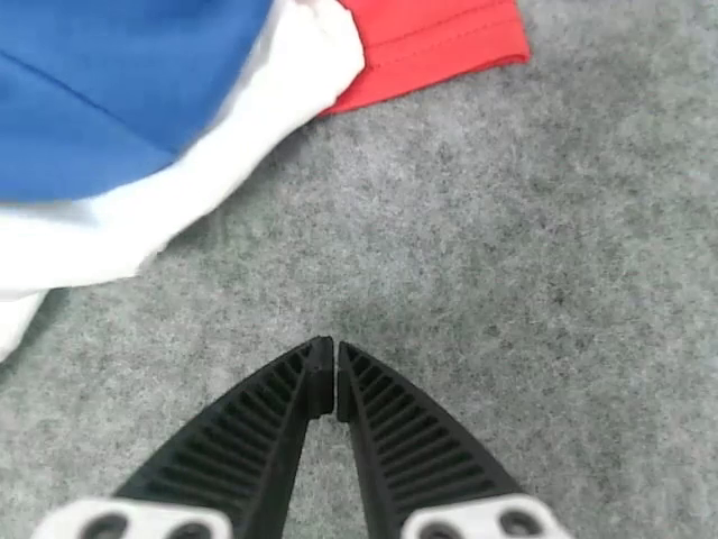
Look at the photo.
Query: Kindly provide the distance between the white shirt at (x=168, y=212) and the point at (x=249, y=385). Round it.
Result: Close to 0.05 meters.
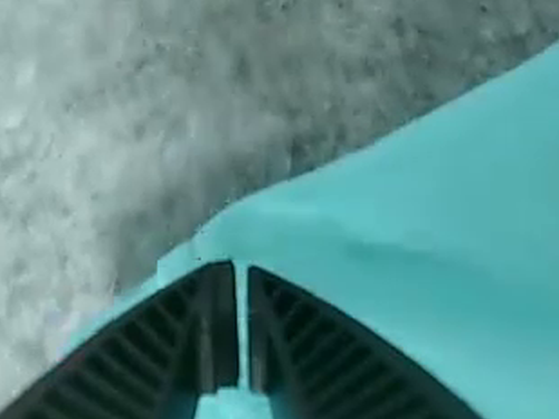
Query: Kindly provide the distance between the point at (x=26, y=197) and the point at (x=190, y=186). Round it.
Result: Close to 0.03 meters.
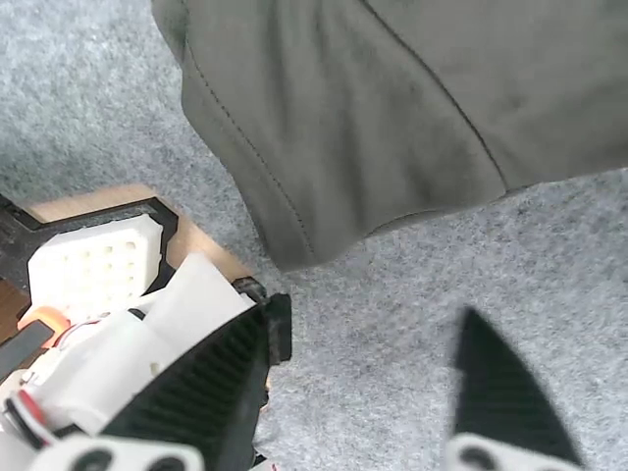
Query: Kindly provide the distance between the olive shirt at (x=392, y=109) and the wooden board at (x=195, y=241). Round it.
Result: Close to 0.10 meters.
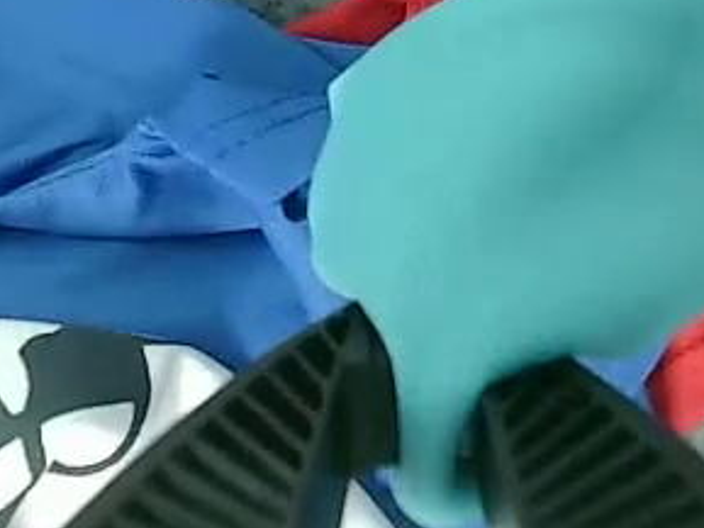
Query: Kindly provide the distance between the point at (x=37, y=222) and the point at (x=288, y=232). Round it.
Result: Close to 0.05 meters.
